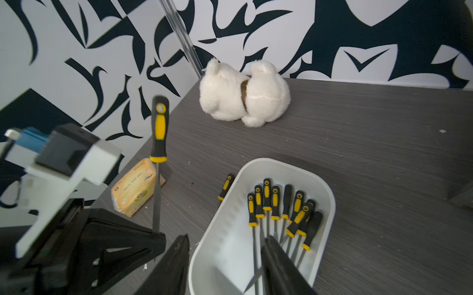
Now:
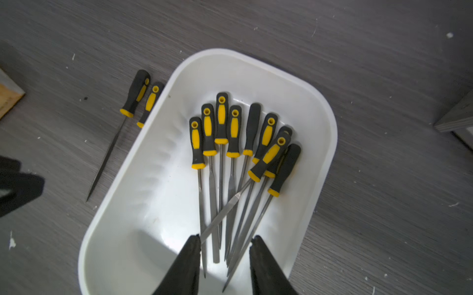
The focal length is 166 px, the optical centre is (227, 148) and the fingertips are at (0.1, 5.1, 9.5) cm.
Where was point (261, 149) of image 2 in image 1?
[294, 214]
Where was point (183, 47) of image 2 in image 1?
[244, 153]
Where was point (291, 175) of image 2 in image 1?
[317, 235]
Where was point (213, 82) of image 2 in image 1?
[261, 174]
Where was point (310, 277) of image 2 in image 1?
out of view
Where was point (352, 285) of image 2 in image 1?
out of view
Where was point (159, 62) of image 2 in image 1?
[231, 162]
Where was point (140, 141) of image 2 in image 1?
[221, 207]
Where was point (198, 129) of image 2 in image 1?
[252, 200]
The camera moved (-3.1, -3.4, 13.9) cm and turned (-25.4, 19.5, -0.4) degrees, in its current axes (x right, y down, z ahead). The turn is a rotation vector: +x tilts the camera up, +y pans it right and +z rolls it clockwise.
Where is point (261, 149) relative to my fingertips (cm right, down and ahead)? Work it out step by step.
In image 1: (294, 214)
Lens distortion: small
Without the rotation = (294, 214) rotated by (25.4, -19.5, 0.4) degrees = (231, 135)
Shift in x = 231 − 261 = -30 px
Pixels from centre = 231 − 227 = 4 px
Depth = (focal length × move right − pixels from centre × move ahead) ÷ shift = (166 × (-3.1) − 4 × 13.9) ÷ (-30) = (-514.6 − 55.6) ÷ (-30) = -570.2 ÷ (-30) = 19.0 cm
Right of the camera = (x − centre x) × depth ÷ focal length = (261 − 227) × 19.0 ÷ 166 = 3.9 cm
Down from the camera = (y − centre y) × depth ÷ focal length = (149 − 148) × 19.0 ÷ 166 = 0.1 cm
From the fingertips = (right, down, depth) − fingertips = (3.9, 0.1, 19.0) − (0.1, 5.1, 9.5) = (3.8, -5.0, 9.5) cm
Between the fingers? no
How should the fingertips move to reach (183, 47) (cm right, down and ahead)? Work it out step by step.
In image 1: (244, 153)
Lens distortion: small, but non-square pixels can throw off triangulation
Estimated depth ≈ 23.9 cm
Right of the camera ≈ -6.4 cm
Down from the camera ≈ -13.7 cm
From the fingertips = (right, down, depth) − fingertips = (-6.4, -13.7, 23.9) − (0.1, 5.1, 9.5) = (-6.5, -18.8, 14.4) cm
Between the fingers? no
